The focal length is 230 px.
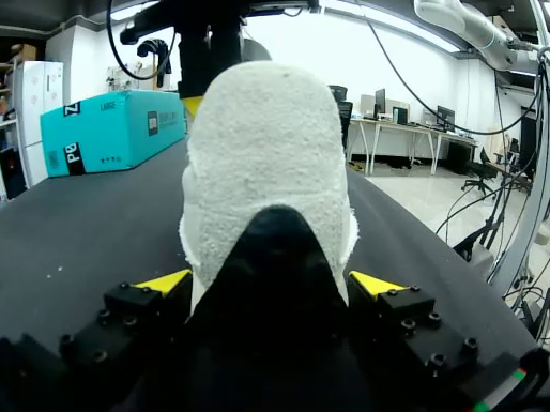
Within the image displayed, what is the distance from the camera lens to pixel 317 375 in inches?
3.19

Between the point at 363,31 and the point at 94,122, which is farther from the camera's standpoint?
the point at 363,31

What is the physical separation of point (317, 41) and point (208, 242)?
3.540 meters

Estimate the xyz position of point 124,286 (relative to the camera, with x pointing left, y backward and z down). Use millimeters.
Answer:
(57, -68, 31)

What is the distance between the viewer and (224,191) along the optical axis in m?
0.074

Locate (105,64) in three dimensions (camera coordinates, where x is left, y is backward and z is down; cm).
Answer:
(274.5, -232.5, -227.6)

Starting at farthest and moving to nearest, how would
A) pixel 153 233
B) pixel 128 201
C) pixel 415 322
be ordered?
pixel 128 201
pixel 153 233
pixel 415 322

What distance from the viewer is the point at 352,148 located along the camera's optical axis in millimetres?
3374

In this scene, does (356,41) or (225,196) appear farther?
(356,41)

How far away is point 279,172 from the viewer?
0.071 m

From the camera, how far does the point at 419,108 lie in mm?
3141

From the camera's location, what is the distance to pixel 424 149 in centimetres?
338.4

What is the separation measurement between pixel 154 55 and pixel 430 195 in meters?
3.742

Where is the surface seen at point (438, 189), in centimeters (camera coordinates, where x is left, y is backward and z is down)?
(-221.6, -247.1, -19.3)

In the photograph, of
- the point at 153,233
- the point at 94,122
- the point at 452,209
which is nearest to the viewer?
the point at 153,233

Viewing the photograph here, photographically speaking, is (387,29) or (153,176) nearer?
(153,176)

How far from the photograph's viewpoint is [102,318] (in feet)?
0.174

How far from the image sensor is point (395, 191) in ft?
7.767

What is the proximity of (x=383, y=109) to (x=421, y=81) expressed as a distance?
4.008 feet

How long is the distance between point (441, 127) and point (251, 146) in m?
4.340

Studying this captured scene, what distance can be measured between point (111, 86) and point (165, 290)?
4002 millimetres

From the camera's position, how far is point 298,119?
6.9 cm

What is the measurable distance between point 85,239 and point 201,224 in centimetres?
17.8
